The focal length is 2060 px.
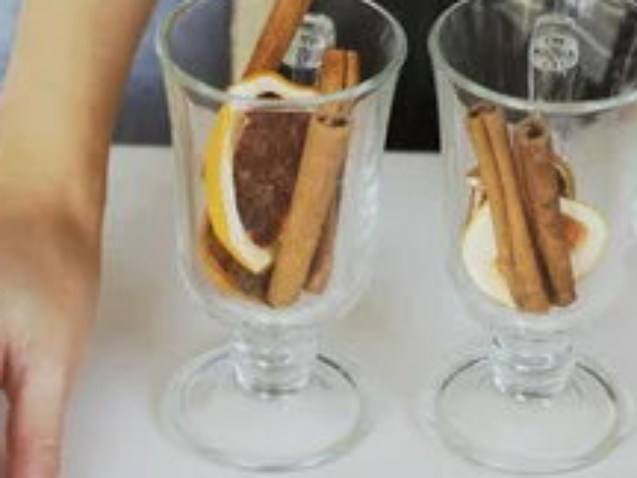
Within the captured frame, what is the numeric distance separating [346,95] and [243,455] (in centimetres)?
17

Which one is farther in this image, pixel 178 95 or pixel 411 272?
pixel 411 272

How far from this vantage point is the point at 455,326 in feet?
3.02

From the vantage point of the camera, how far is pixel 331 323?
0.90 m

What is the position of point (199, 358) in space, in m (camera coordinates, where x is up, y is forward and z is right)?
(-0.05, 0.90, -0.05)

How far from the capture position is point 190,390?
2.88 feet

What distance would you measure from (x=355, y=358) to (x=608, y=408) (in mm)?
113

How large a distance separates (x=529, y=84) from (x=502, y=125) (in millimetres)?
79

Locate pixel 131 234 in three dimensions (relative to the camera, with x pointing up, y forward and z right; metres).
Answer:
(0.00, 0.98, -0.09)

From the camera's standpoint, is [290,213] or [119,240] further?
[119,240]

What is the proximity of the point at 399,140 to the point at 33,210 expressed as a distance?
394 mm

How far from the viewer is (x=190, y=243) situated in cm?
83

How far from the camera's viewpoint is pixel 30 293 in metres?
0.85

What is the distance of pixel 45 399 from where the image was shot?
0.82 meters

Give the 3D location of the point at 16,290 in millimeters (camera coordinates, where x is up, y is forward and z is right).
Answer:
(-21, 848, -125)

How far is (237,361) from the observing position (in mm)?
880

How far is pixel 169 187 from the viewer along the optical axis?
1011 mm

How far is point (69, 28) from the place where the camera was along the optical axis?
38.1 inches

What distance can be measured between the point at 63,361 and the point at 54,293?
0.12 ft

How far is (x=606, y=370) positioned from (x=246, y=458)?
167mm
